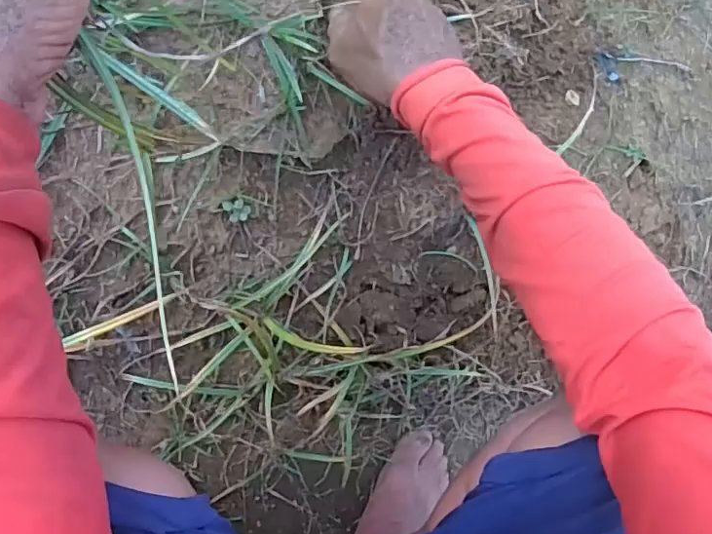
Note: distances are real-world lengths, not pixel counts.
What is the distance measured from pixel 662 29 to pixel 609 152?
205mm

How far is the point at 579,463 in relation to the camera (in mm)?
414

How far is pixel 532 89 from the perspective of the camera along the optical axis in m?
0.577

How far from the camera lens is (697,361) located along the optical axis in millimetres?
280

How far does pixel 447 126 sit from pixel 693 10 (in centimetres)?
56.5

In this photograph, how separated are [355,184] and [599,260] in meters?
0.287

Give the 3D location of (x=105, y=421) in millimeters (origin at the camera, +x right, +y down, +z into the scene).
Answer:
(-260, 158, 571)

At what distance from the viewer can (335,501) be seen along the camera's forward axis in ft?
2.225

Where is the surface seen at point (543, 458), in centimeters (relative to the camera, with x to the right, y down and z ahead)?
(14.4, 13.9, 42.0)

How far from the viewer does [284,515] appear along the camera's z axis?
0.653 meters

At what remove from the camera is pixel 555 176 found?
0.363 metres

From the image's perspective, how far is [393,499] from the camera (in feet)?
2.178

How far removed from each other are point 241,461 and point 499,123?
45.7 centimetres

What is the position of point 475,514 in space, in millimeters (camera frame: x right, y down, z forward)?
(97, 190, 435)

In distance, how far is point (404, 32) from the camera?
405 mm

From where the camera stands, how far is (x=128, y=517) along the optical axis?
11.67 inches
